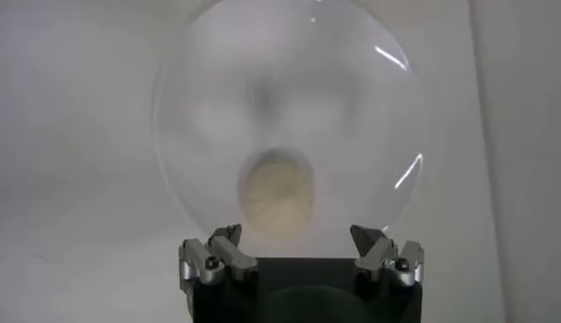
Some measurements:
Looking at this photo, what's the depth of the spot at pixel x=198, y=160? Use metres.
It's 0.319 m away.
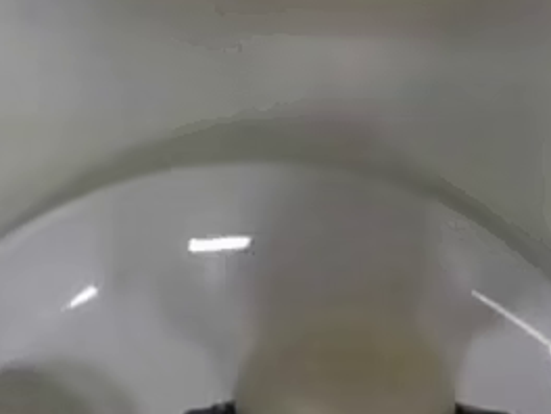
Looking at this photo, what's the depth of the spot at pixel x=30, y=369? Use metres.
It's 0.242 m away.
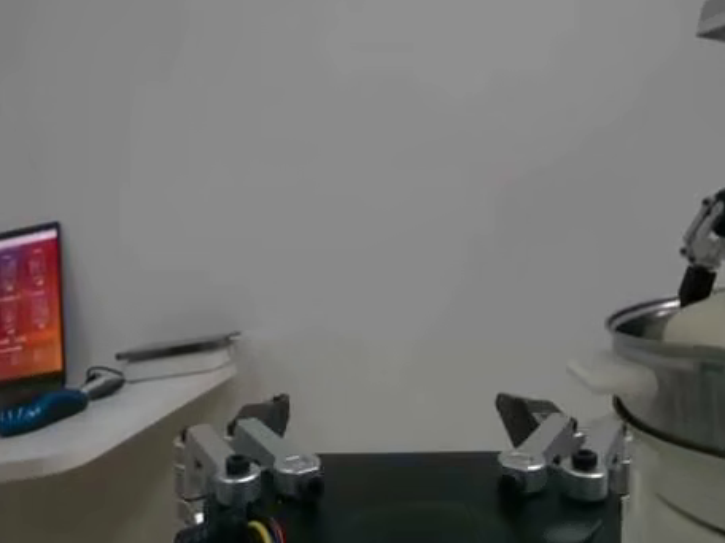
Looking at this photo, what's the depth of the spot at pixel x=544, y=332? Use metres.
It's 0.673 m away.
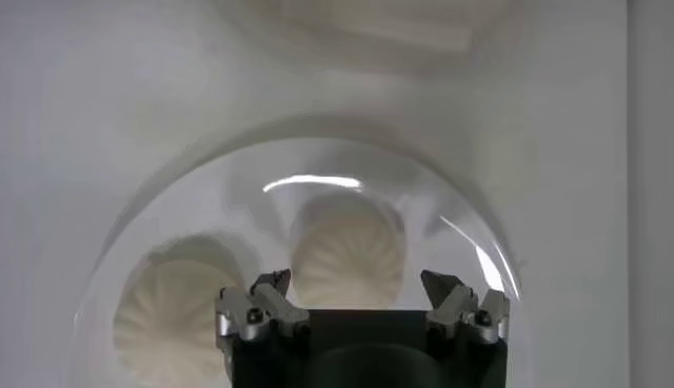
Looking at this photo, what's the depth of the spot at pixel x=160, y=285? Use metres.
It's 0.208 m away.
